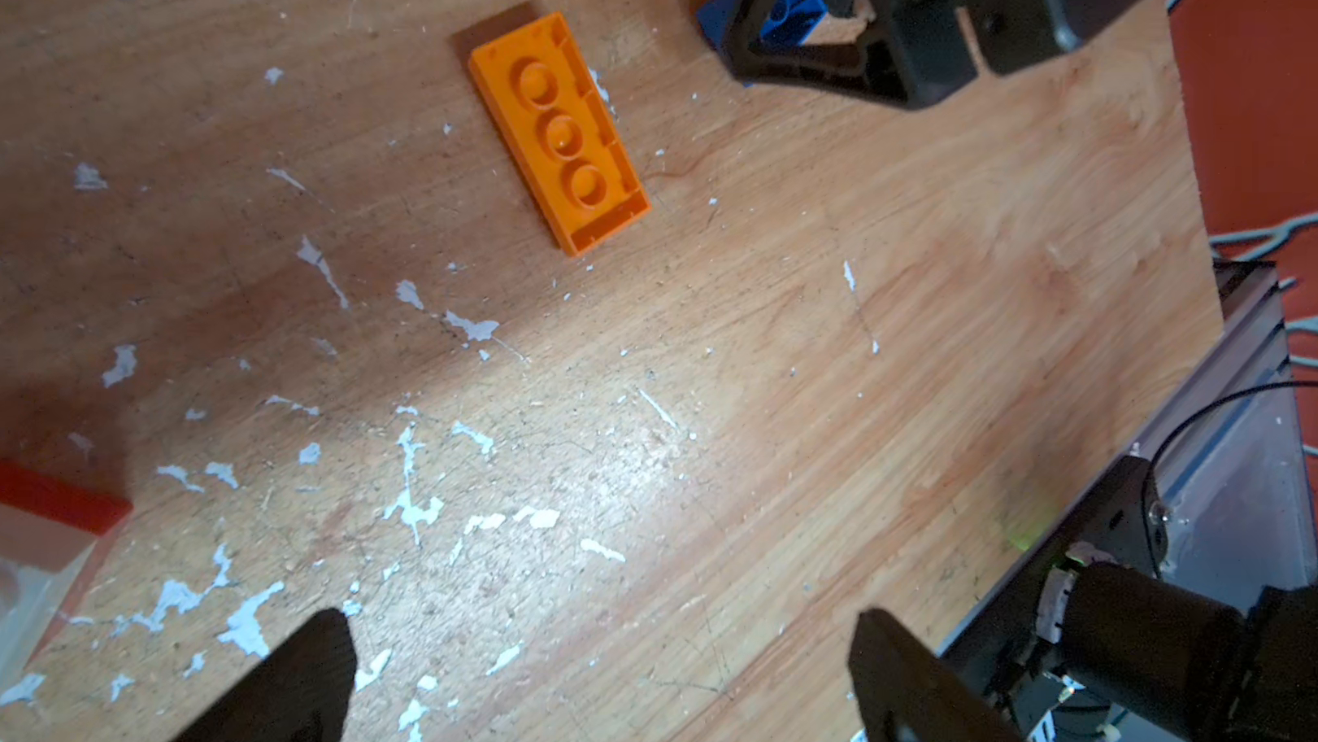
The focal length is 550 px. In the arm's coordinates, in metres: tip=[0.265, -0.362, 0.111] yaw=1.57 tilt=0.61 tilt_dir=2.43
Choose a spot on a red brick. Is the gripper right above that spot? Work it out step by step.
Red brick: pixel (39, 496)
Going straight down, the gripper lands at: (483, 486)
Offset right in the picture ≈ -0.107 m
Offset up in the picture ≈ 0.013 m
Picture right, in the arm's axes = (cos(yaw), sin(yaw)) = (cos(1.57), sin(1.57)) = (0.001, 1.000)
Picture up, in the arm's axes = (-sin(yaw), cos(yaw)) = (-1.000, 0.001)
Move = offset right × picture right + offset up × picture up = -0.107 × (0.001, 1.000) + 0.013 × (-1.000, 0.001) = (-0.013, -0.107) m
Goal = tip + move = (0.265, -0.362) + (-0.013, -0.107) = (0.252, -0.469) m
Distance to move = √((-0.013)² + (-0.107)²) = 0.108 m
Lined up (within 0.02 m)? 0.108 ≥ 0.02, so no
